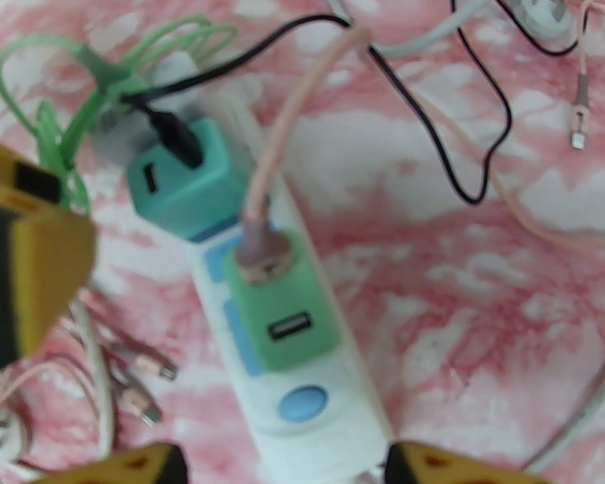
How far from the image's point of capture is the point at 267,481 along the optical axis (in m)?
0.183

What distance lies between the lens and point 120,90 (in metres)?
0.139

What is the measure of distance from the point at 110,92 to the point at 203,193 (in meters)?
0.053

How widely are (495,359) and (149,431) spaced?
174 mm

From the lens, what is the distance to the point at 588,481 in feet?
0.487

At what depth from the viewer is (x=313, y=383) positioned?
6.42 inches

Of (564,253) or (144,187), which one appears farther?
(564,253)

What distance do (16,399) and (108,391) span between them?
0.098m

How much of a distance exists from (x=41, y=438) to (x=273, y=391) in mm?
169

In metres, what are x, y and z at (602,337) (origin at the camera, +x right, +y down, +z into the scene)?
(0.144, 0.044, 0.166)

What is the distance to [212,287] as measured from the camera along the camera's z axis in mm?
179

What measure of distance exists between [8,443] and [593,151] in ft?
1.226

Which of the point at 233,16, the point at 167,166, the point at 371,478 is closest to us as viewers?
the point at 167,166

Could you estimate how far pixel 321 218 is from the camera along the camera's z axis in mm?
209

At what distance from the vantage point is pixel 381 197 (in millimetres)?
206

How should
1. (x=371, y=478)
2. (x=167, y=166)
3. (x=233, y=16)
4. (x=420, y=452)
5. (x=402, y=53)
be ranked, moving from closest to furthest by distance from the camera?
1. (x=420, y=452)
2. (x=167, y=166)
3. (x=371, y=478)
4. (x=402, y=53)
5. (x=233, y=16)

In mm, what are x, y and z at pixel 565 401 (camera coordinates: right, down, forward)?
(123, 72, 163)

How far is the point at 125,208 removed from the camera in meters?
0.236

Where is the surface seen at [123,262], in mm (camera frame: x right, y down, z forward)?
(-98, 11, 227)

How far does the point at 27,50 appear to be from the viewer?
1.013ft

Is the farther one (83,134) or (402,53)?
(402,53)

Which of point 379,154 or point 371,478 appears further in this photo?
point 379,154
